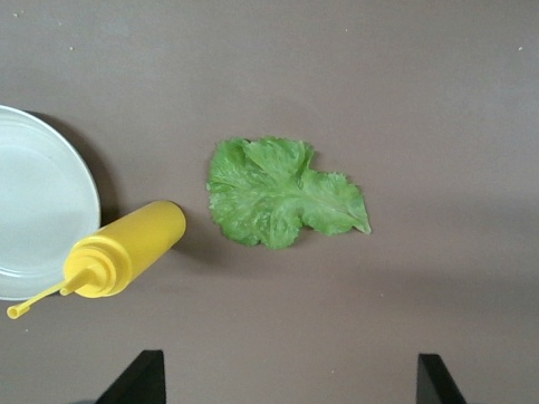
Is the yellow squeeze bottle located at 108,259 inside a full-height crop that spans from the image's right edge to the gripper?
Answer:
no
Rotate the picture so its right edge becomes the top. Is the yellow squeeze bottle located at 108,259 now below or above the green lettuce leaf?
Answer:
below
